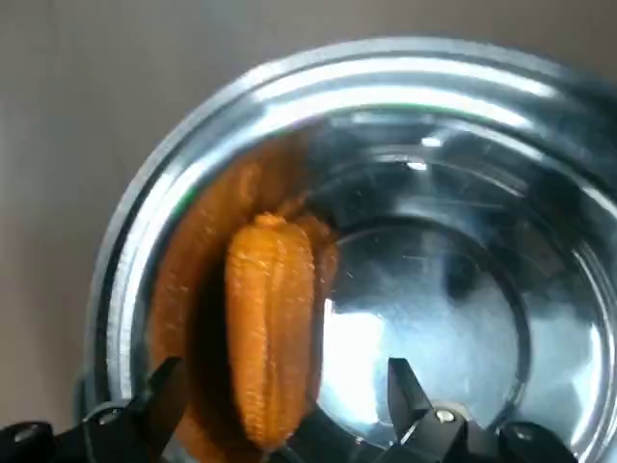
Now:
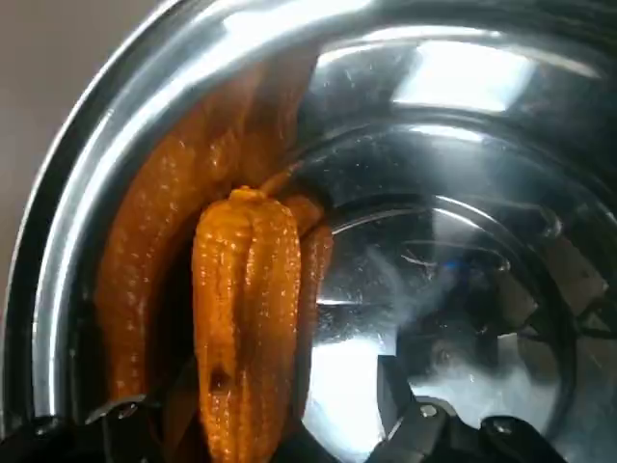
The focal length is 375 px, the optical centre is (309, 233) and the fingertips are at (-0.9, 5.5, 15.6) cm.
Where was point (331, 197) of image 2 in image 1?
[336, 218]
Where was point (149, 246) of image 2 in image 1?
[190, 263]
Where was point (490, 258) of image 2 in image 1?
[462, 262]
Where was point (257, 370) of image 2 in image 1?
[282, 362]
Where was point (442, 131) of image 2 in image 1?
[421, 164]
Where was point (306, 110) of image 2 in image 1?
[315, 155]
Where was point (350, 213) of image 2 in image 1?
[352, 230]
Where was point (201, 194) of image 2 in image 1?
[232, 219]
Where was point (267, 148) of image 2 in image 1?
[283, 181]
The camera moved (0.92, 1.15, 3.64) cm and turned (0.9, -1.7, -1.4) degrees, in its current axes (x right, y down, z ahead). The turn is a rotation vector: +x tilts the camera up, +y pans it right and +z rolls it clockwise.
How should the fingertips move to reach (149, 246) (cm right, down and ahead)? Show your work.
Match in image 1: (190, 263)
Lens distortion: small
With the camera's turn undone = (190, 263) rotated by (-0.9, 1.7, 1.4) degrees = (201, 266)
Shift in x = 201 - 149 = 52 px
Pixels from centre = 201 - 309 = -108 px
Depth = (focal length * move right - pixels from centre * move ahead) / shift = (375 * 0.92 - (-108) * 3.64) / 52 = (345 - (-393.12)) / 52 = 738.12 / 52 = 14.2 cm
Right of the camera = (x - centre x) * depth / focal length = (149 - 309) * 14.2 / 375 = -6.1 cm
Down from the camera = (y - centre y) * depth / focal length = (246 - 233) * 14.2 / 375 = 0.5 cm
Offset = (right, down, depth) - fingertips = (-6.1, 0.5, 14.2) - (-0.9, 5.5, 15.6) = (-5.2, -5.0, -1.4) cm
Between the fingers? no
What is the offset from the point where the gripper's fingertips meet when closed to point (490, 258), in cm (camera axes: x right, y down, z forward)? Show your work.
Match in image 1: (462, 262)
Lens distortion: small
With the camera's turn undone = (462, 262) rotated by (-0.9, 1.7, 1.4) degrees = (475, 272)
Shift in x = 475 - 490 = -15 px
Pixels from centre = 475 - 309 = 166 px
Depth = (focal length * move right - pixels from centre * move ahead) / shift = (375 * 0.92 - 166 * 3.64) / (-15) = (345 - 604.24) / (-15) = -259.24 / (-15) = 17.3 cm
Right of the camera = (x - centre x) * depth / focal length = (490 - 309) * 17.3 / 375 = 8.4 cm
Down from the camera = (y - centre y) * depth / focal length = (258 - 233) * 17.3 / 375 = 1.2 cm
Offset = (right, down, depth) - fingertips = (8.4, 1.2, 17.3) - (-0.9, 5.5, 15.6) = (9.3, -4.3, 1.7) cm
Between the fingers? no
